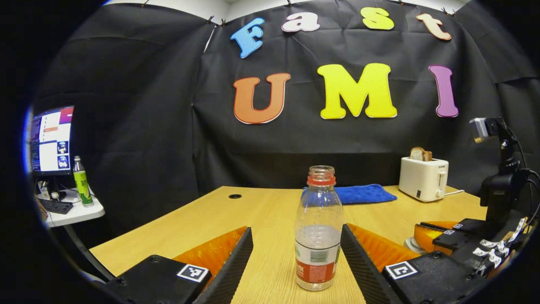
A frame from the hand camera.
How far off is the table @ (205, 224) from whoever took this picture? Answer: That's 41.9 centimeters.
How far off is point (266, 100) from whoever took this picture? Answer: That's 79.0 centimeters.
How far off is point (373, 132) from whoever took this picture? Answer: That's 64.9 centimeters.
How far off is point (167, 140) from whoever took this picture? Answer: That's 78.3 centimeters.
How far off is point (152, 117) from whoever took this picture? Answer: That's 71.9 centimeters.
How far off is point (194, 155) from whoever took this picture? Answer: That's 90.2 centimeters.
